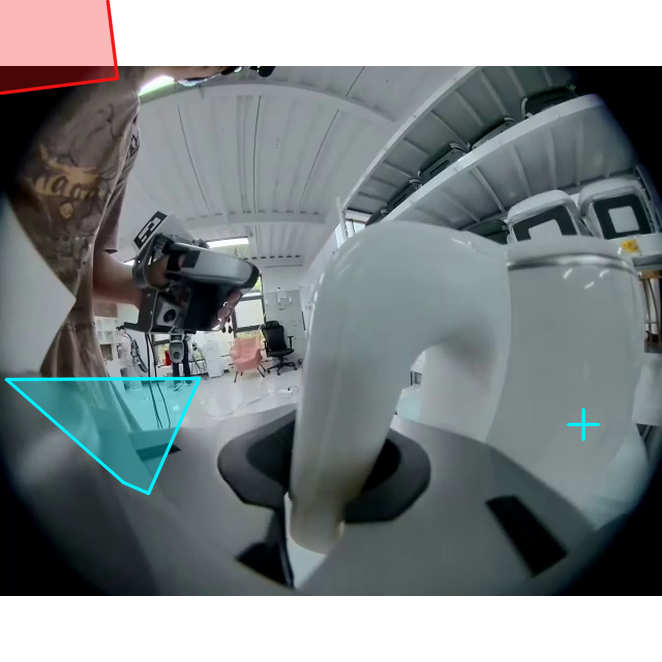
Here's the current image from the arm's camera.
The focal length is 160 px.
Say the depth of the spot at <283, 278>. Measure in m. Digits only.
3.9
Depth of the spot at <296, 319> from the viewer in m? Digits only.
3.8
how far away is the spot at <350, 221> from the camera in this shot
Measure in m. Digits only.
4.6
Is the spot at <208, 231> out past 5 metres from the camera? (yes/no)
no
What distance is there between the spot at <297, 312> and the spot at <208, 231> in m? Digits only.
2.6
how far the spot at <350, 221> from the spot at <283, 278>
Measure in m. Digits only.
3.0
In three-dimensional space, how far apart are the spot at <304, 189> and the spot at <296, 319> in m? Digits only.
2.7
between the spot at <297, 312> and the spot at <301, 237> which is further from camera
spot at <297, 312>
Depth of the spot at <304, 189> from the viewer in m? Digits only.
1.8
